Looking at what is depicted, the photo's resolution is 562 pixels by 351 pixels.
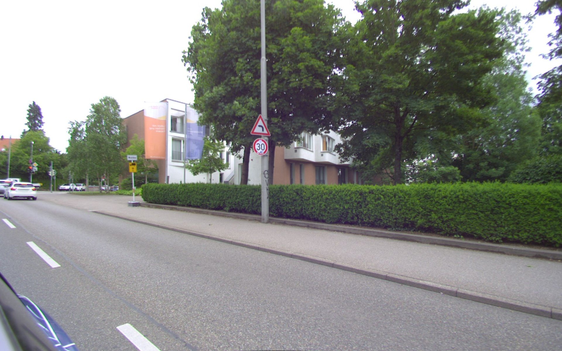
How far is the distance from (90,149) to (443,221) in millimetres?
35411

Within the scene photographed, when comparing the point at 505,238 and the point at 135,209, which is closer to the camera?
the point at 505,238

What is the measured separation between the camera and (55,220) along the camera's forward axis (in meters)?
11.0

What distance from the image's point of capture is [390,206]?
8.18m

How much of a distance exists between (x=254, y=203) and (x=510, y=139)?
2871 centimetres

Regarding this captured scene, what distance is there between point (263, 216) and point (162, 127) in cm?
1272

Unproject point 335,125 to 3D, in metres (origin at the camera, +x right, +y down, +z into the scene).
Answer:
(2.52, -2.03, 12.42)

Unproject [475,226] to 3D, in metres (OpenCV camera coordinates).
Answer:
(4.59, 1.17, 6.74)

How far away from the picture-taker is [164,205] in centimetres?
1720

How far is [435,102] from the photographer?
38.5 feet

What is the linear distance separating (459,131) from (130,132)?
120ft

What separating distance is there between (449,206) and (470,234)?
807mm

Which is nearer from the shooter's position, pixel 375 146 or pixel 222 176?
pixel 375 146

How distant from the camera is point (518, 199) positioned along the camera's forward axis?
20.3ft

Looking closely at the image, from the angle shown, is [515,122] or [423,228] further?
[515,122]

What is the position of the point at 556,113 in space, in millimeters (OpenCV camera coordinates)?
(36938, -7766, 38535)

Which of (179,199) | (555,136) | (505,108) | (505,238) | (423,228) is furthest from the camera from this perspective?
(555,136)

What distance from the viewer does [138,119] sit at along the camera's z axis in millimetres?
36358

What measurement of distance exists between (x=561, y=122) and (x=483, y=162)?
11.2m

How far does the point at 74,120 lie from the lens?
34.0m

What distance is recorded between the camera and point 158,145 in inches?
800

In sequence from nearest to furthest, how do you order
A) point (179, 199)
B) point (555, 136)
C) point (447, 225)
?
point (447, 225) < point (179, 199) < point (555, 136)

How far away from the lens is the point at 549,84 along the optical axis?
27.3 ft
